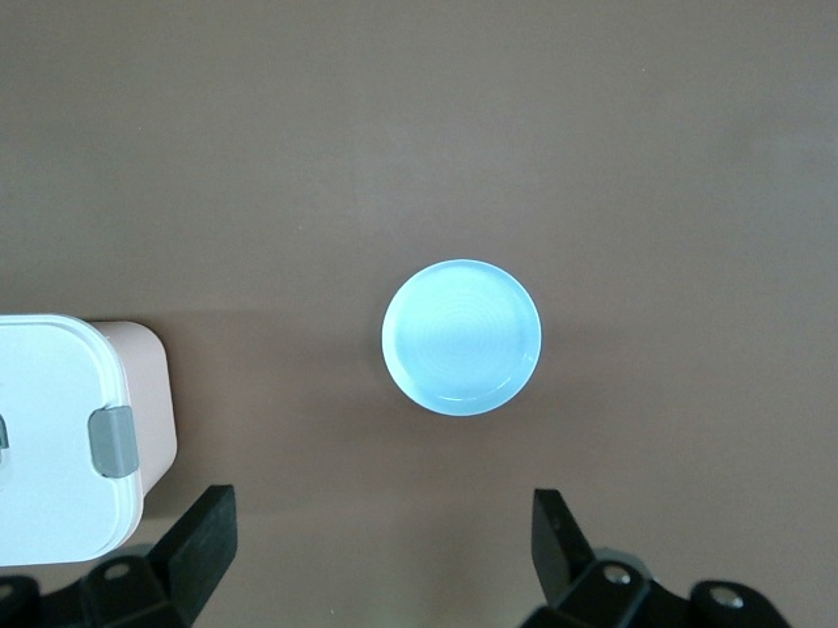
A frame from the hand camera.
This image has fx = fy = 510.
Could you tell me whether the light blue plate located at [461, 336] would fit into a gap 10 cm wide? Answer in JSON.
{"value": false}

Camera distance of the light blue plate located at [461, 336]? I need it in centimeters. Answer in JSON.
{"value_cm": 60.1}

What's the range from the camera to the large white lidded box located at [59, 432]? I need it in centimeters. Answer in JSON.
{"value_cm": 45.7}

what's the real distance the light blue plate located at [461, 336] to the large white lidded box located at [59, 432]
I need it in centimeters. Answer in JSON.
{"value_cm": 41.1}

